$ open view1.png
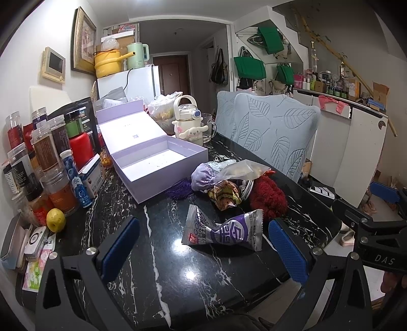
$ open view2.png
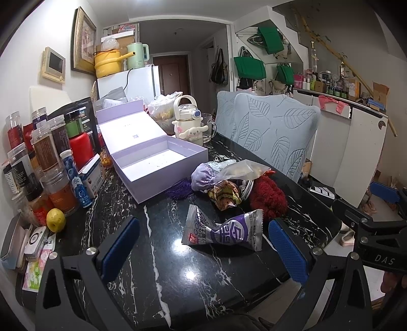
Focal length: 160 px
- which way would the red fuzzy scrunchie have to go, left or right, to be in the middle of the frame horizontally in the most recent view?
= left
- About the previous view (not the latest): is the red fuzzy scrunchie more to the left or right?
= right
